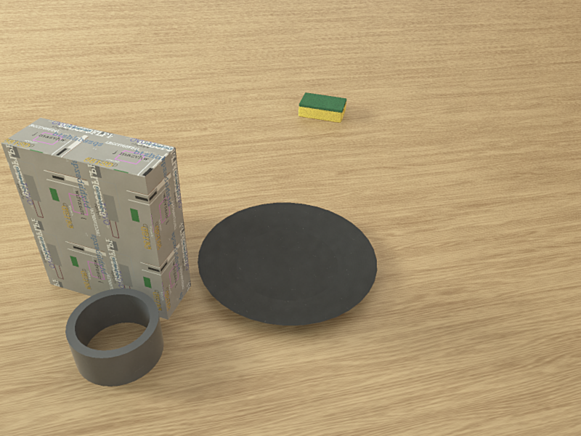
Is the box located at (102, 210) or the plate located at (287, 264) the nearer one?
1) the box
2) the plate
1) the box
Distance, the surface at (30, 168) to the sponge located at (322, 107)?
1) 896 millimetres
2) 260 millimetres
3) 393 millimetres
4) 594 millimetres
4) 594 millimetres
Determine whether the sponge located at (322, 107) or the surface at (269, 180) is closer to the camera.
1) the sponge located at (322, 107)
2) the surface at (269, 180)
2) the surface at (269, 180)
Give the depth of the surface at (239, 102) relative to the camera.
1) 546 millimetres
2) 3996 millimetres
3) 1060 millimetres
4) 2058 millimetres
3) 1060 millimetres
Find the depth of the surface at (30, 168).
1) 226 millimetres
2) 346 millimetres
3) 529 millimetres
3) 529 millimetres
